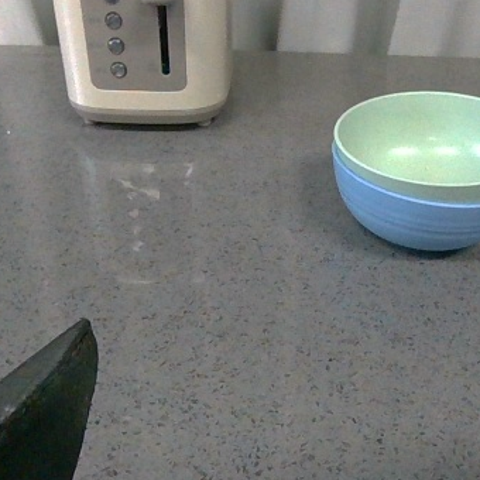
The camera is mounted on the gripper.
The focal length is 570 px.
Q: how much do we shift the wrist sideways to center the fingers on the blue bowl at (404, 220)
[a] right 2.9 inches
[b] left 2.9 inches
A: a
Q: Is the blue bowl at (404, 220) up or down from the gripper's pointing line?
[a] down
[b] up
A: a
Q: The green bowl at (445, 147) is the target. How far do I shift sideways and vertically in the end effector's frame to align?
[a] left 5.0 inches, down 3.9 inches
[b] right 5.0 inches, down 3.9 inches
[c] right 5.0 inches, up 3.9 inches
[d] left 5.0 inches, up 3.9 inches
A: b
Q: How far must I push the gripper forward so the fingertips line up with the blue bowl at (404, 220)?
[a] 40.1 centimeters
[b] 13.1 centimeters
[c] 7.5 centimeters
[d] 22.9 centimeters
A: d
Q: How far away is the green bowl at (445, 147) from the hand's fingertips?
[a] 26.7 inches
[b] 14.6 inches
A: b
